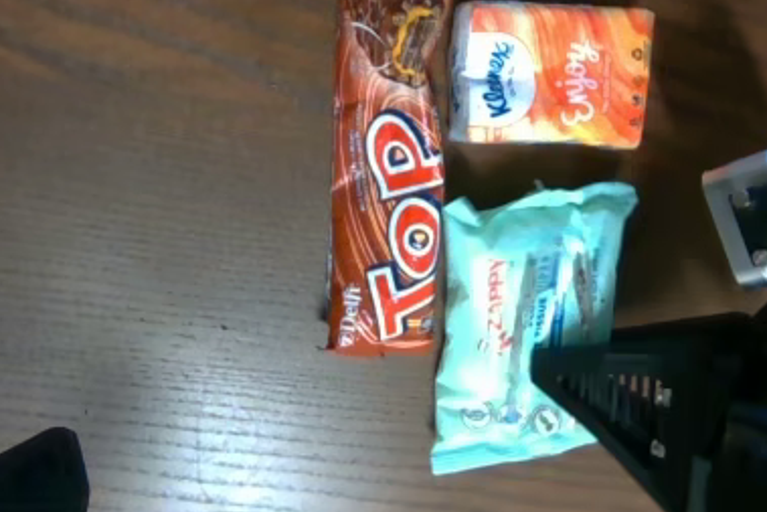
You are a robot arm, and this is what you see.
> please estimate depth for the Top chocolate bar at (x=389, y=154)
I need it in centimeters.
I'd estimate 24.8 centimeters.
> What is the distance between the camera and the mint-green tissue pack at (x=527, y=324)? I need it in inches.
Around 10.3 inches.
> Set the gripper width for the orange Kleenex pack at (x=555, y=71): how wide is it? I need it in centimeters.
Just about 5.1 centimeters.
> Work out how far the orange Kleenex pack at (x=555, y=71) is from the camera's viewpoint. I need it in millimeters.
It's about 244 millimeters away.
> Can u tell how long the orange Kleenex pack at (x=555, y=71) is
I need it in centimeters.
Around 7.5 centimeters, longest side.
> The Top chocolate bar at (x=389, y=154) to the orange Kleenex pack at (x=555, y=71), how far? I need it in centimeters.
roughly 6.9 centimeters
